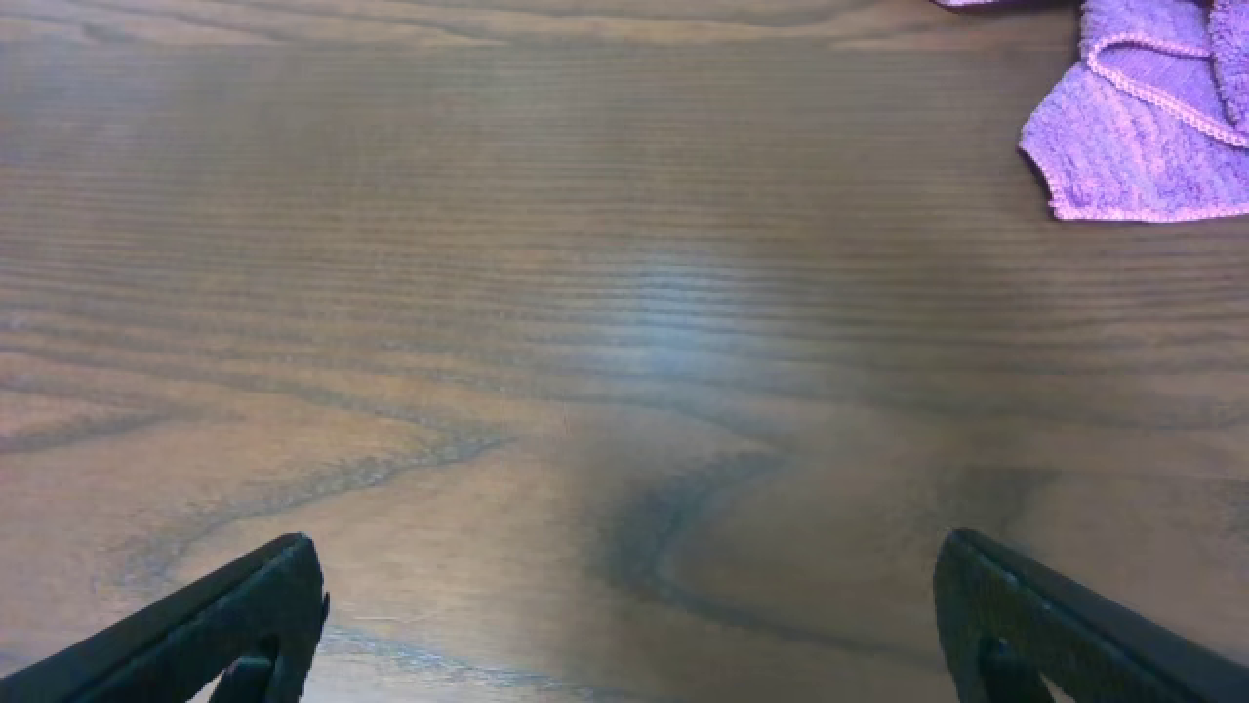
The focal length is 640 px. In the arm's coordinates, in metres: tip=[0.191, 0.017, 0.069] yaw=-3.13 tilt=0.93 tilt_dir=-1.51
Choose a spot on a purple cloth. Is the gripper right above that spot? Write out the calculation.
Purple cloth: pixel (1134, 143)
Spot straight below the gripper: (637, 631)
Gap right in the image ≈ 0.179 m
Gap up in the image ≈ 0.158 m
Image right, in the arm's axes = (cos(yaw), sin(yaw)) = (cos(-3.13), sin(-3.13)) = (-1.000, -0.012)
Image up, in the arm's axes = (-sin(yaw), cos(yaw)) = (0.012, -1.000)
Move = gap right × image right + gap up × image up = 0.179 × (-1.000, -0.012) + 0.158 × (0.012, -1.000) = (-0.177, -0.160) m
New position = tip + move = (0.191, 0.017) + (-0.177, -0.160) = (0.014, -0.143) m
Length of the move = √((-0.177)² + (-0.160)²) = 0.239 m
Lined up (within 0.02 m)? 0.239 ≥ 0.02, so no
